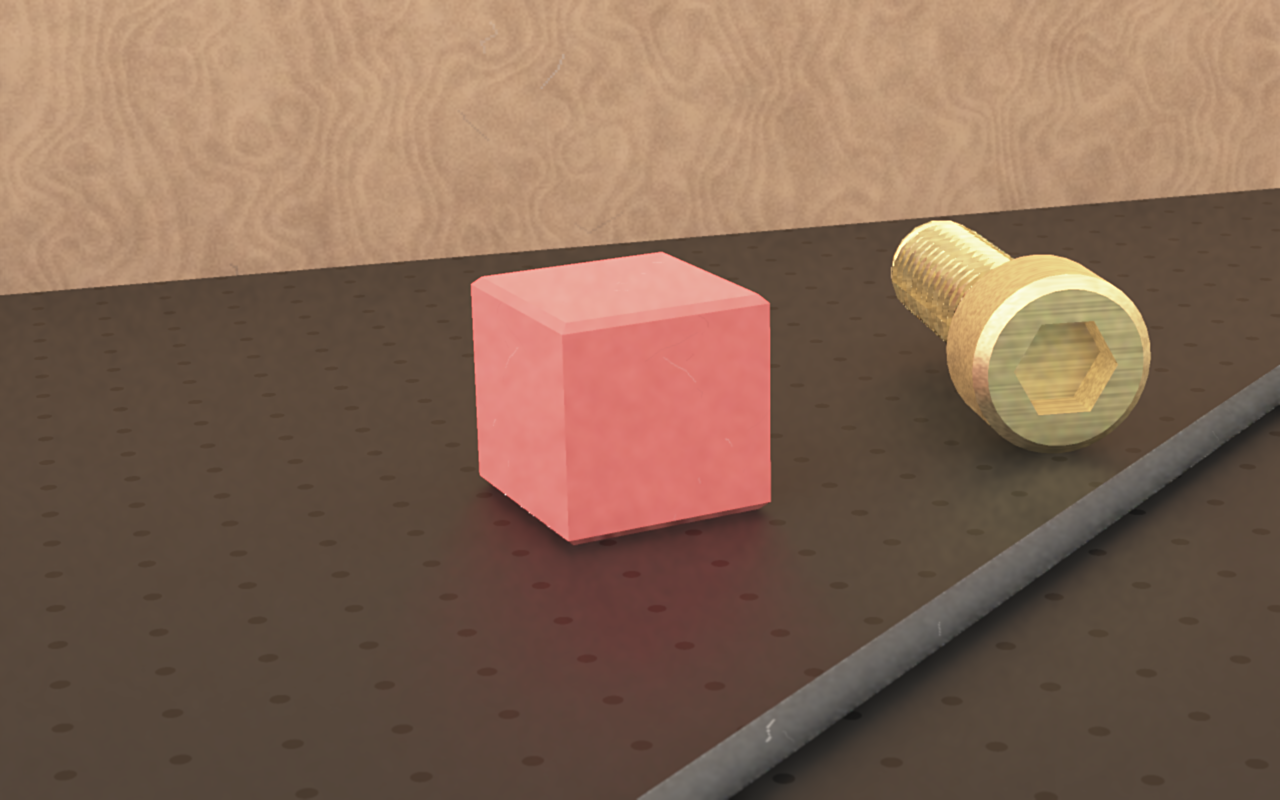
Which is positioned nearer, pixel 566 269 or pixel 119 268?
pixel 566 269

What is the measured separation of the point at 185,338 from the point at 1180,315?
20.4 cm

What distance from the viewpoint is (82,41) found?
478 mm

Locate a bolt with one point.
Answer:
[1026, 336]

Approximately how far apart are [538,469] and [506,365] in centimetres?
1.8

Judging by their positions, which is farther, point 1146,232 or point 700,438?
point 1146,232

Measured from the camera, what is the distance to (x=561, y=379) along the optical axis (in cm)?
32.4

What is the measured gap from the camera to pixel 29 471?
37.1 centimetres

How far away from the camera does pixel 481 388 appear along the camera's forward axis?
35.4cm

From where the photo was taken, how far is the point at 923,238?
1.374ft

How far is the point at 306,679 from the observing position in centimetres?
28.8

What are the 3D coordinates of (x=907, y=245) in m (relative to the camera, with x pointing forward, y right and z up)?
(0.422, 0.051, 0.030)

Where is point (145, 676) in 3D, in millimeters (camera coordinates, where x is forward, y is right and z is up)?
(290, -65, -37)

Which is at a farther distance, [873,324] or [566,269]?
[873,324]

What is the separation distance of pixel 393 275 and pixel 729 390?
0.178 metres

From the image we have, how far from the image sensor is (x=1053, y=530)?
31.9cm

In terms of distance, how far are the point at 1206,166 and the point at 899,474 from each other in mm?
236

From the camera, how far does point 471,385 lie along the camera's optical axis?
41.4 centimetres
